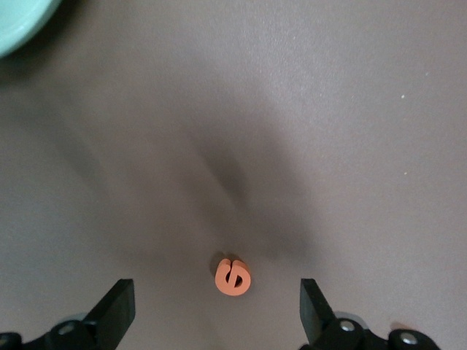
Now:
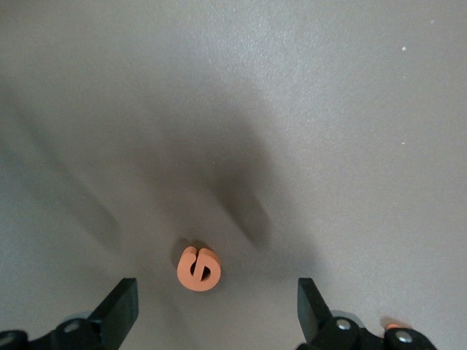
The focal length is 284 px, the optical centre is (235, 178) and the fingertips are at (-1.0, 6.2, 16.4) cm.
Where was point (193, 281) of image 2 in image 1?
[228, 287]
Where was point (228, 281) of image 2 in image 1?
[257, 287]
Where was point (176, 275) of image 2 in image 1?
[214, 283]
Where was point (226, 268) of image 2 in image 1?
[255, 276]
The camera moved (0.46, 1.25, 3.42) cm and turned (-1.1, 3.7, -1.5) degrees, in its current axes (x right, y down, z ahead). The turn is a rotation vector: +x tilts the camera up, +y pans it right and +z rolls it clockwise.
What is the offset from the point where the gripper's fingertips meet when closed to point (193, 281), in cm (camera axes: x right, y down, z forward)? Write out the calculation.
Match in image 1: (228, 287)
Lens distortion: small
Corrected for the turn = (228, 287) rotated by (1.1, -3.7, 1.5) degrees = (207, 281)
Disparity in x = 207 - 193 = 14 px
Pixels from centre = 207 - 235 = -28 px
Depth = (focal length * move right - pixels from centre * move ahead) / disparity = (284 * 0.46 - (-28) * 3.42) / 14 = (130.64 - (-95.76)) / 14 = 226.4 / 14 = 16.2 cm
Right of the camera = (x - centre x) * depth / focal length = (193 - 235) * 16.2 / 284 = -2.4 cm
Down from the camera = (y - centre y) * depth / focal length = (281 - 178) * 16.2 / 284 = 5.9 cm
From the fingertips = (right, down, depth) - fingertips = (-2.4, 5.9, 16.2) - (-1.0, 6.2, 16.4) = (-1.4, -0.3, -0.2) cm
Between the fingers? yes
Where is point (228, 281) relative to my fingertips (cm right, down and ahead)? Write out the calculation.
Match in image 1: (257, 287)
Lens distortion: small
Corrected for the turn = (257, 287) rotated by (1.1, -3.7, 1.5) degrees = (236, 281)
Disparity in x = 236 - 228 = 8 px, too small to triangulate
Depth: about 17.4 cm
Right of the camera = (x - centre x) * depth / focal length = (228 - 235) * 17.4 / 284 = -0.4 cm
Down from the camera = (y - centre y) * depth / focal length = (281 - 178) * 17.4 / 284 = 6.3 cm
From the fingertips = (right, down, depth) - fingertips = (-0.4, 6.3, 17.4) - (-1.0, 6.2, 16.4) = (0.6, 0.1, 1.0) cm
Between the fingers? maybe
